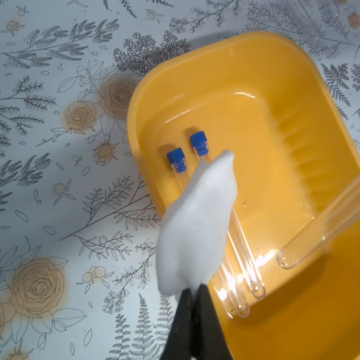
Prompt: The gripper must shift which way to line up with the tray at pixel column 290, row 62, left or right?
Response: right

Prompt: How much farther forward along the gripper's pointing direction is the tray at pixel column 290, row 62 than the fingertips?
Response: 133 millimetres

